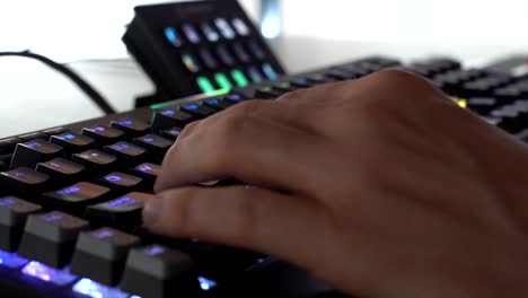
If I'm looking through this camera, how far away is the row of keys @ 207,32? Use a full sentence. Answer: The depth of the row of keys @ 207,32 is 103.1 centimeters.
